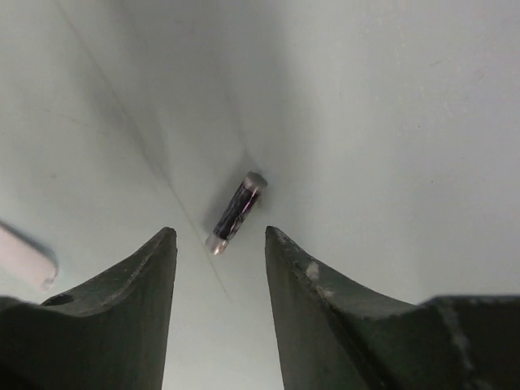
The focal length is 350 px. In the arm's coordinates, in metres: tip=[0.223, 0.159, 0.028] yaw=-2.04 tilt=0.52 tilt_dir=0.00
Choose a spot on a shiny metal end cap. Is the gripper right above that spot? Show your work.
Shiny metal end cap: pixel (215, 244)
Where the gripper would land: (226, 226)
Gap right in the picture ~ -0.006 m
Gap up in the picture ~ -0.011 m
Picture right, in the arm's axes = (cos(yaw), sin(yaw)) = (cos(-2.04), sin(-2.04)) = (-0.452, -0.892)
Picture up, in the arm's axes = (-sin(yaw), cos(yaw)) = (0.892, -0.452)
Move = gap right * picture right + gap up * picture up = -0.006 * (-0.452, -0.892) + (-0.011) * (0.892, -0.452) = (-0.007, 0.010) m
Target = tip + move = (0.223, 0.159) + (-0.007, 0.010) = (0.216, 0.169) m
Length of the move = sqrt((-0.007)**2 + 0.010**2) = 0.012 m
Lined up (within 0.02 m)? 0.012 < 0.02, so yes
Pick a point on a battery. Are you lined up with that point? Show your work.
Battery: pixel (253, 183)
Where the gripper would land: (226, 226)
Gap right in the picture ~ 0.012 m
Gap up in the picture ~ 0.022 m
Picture right, in the arm's axes = (cos(yaw), sin(yaw)) = (cos(-2.04), sin(-2.04)) = (-0.452, -0.892)
Picture up, in the arm's axes = (-sin(yaw), cos(yaw)) = (0.892, -0.452)
Move = gap right * picture right + gap up * picture up = 0.012 * (-0.452, -0.892) + 0.022 * (0.892, -0.452) = (0.014, -0.021) m
Target = tip + move = (0.223, 0.159) + (0.014, -0.021) = (0.237, 0.138) m
Length of the move = sqrt(0.014**2 + (-0.021)**2) = 0.025 m
Lined up (within 0.02 m)? 0.025 >= 0.02, so no
